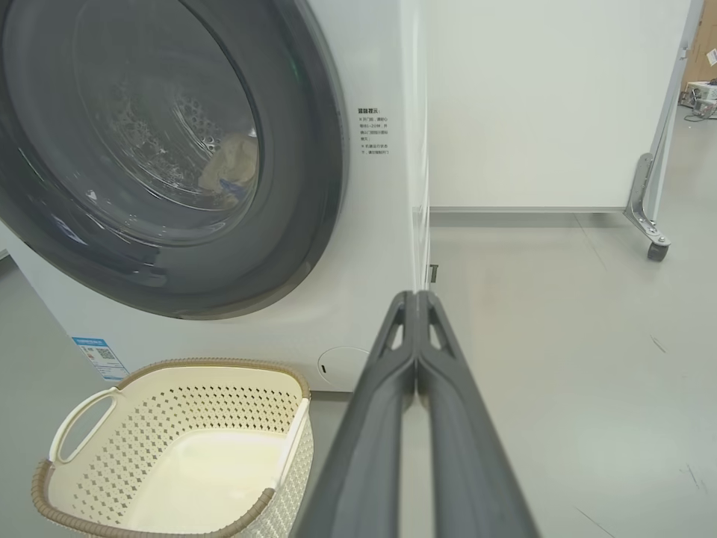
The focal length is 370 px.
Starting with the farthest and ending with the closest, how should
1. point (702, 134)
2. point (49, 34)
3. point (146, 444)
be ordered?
point (702, 134) > point (146, 444) > point (49, 34)

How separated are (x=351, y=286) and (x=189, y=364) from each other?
274mm

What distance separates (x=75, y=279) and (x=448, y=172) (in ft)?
2.699

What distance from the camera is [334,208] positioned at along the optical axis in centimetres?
39.1

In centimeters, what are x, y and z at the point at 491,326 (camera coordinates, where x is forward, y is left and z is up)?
(71.5, -27.3, -12.0)

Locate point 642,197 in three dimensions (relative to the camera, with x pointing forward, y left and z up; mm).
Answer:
(885, -753, 194)

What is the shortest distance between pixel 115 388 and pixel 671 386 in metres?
0.848

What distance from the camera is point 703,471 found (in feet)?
1.309

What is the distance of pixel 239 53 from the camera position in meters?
0.356

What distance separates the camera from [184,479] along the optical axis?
1.729 ft

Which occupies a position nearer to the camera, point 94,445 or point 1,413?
point 94,445

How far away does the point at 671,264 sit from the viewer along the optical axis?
795 millimetres

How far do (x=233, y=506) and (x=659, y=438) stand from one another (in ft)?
2.003

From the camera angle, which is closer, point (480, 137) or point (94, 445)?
point (94, 445)

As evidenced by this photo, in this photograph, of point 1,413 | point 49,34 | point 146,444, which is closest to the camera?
point 49,34

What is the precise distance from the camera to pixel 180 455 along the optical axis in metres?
0.562

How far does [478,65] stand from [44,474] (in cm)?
103.0

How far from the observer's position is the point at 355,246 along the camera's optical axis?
44.6cm

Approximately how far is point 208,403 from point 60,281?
0.911 ft

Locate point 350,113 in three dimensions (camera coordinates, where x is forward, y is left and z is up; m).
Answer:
(0.372, 0.007, 0.152)

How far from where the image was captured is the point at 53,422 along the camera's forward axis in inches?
25.47

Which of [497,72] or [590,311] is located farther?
[497,72]

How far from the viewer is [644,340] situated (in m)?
0.612
